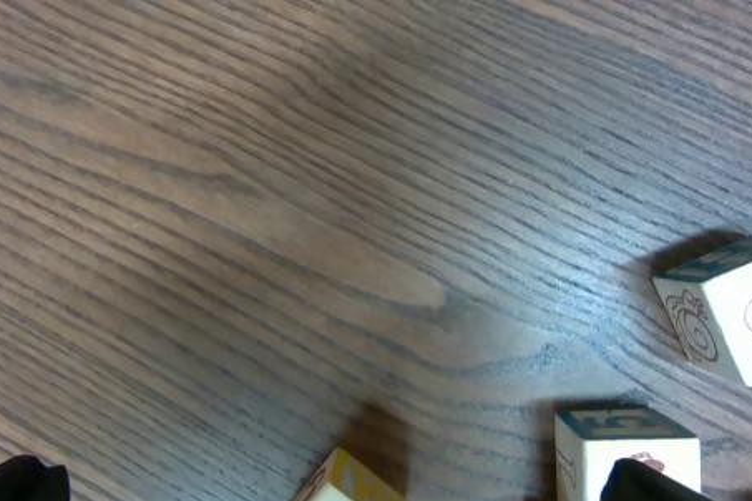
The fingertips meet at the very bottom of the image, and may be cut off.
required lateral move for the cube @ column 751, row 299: Right.
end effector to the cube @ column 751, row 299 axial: 5cm.
